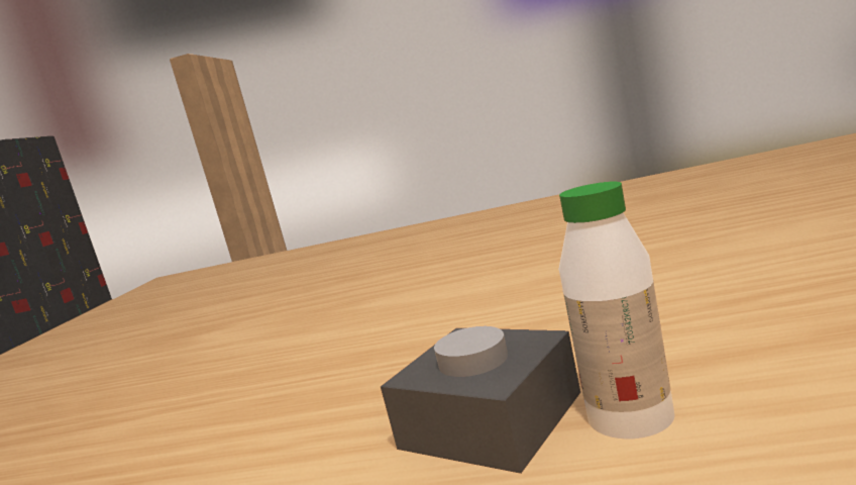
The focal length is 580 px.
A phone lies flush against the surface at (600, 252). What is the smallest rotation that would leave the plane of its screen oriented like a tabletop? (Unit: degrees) 70°
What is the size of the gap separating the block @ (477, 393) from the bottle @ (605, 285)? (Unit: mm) 12 mm
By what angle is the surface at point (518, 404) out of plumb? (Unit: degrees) 0°
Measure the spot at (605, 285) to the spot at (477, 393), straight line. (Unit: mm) 81 mm
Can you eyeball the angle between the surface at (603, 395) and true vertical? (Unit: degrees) 0°
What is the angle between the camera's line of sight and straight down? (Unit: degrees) 79°
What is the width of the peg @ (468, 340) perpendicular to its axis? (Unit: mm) 40 mm
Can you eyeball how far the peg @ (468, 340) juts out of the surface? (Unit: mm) 12 mm
